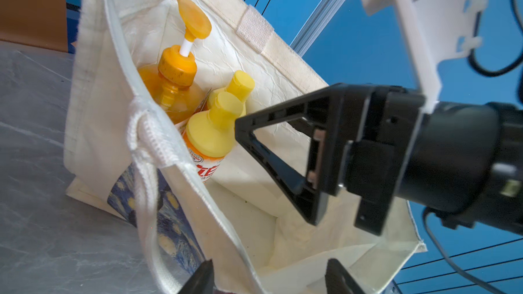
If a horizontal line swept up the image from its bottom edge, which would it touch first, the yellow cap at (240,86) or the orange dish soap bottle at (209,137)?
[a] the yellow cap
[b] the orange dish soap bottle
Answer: [b] the orange dish soap bottle
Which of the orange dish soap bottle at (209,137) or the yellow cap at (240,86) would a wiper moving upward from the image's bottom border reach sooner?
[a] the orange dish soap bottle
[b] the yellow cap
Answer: [a] the orange dish soap bottle
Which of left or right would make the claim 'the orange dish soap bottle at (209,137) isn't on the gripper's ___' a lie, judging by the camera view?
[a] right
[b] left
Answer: [b] left
